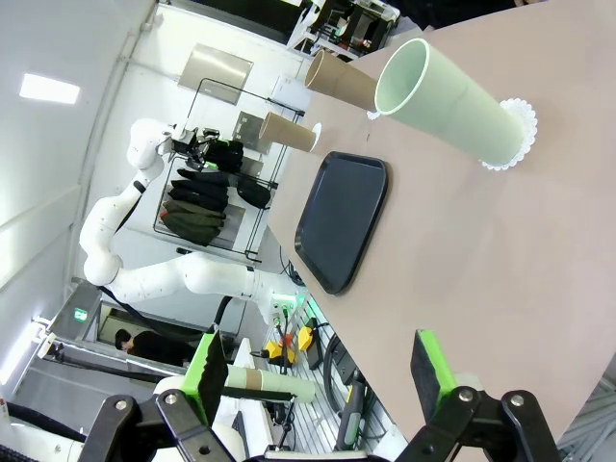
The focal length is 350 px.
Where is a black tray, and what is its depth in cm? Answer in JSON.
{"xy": [349, 188], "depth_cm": 71.2}
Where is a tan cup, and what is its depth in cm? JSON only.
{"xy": [332, 77], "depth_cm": 61.4}
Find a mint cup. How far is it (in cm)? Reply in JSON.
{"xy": [424, 91], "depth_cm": 27.6}
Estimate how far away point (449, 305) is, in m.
0.384
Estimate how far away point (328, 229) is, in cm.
75.2
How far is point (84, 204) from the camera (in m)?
3.735
